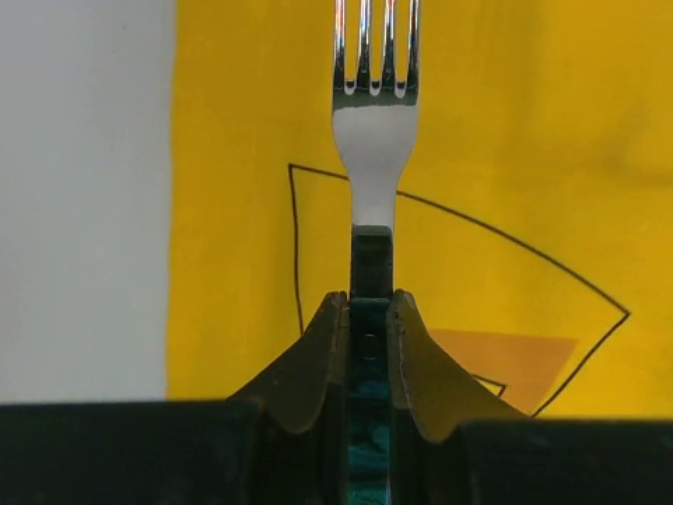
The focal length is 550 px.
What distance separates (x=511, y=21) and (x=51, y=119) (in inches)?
8.78

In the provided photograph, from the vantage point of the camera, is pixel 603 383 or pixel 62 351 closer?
pixel 603 383

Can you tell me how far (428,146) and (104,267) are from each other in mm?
179

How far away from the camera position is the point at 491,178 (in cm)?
23.8

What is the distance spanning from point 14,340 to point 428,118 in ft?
0.855

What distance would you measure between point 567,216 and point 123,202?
213 mm

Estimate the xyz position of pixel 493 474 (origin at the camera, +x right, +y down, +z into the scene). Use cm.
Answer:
(1.1, 1.6, 3.8)

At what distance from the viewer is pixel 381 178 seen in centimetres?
12.5

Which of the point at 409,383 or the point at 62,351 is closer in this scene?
the point at 409,383

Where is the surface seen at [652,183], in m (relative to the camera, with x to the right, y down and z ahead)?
(0.135, -0.029, 0.225)

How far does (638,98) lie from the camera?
0.217 metres

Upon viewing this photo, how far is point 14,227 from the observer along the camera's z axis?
0.297m

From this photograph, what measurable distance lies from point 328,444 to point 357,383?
3.6 cm

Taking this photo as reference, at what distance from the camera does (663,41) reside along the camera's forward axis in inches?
8.24

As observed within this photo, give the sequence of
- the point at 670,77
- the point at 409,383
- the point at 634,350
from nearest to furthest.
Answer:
the point at 409,383 → the point at 670,77 → the point at 634,350

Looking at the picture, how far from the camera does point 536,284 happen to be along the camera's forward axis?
0.810ft

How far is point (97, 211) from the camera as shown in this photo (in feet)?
0.932

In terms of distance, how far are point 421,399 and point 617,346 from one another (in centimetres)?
20.7

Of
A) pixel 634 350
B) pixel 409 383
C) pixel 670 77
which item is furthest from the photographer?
pixel 634 350

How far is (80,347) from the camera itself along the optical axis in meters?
0.310

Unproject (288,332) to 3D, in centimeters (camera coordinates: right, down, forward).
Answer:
(-2.3, 4.0, 27.8)

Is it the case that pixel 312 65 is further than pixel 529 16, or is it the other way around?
pixel 312 65

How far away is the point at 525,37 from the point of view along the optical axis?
219mm
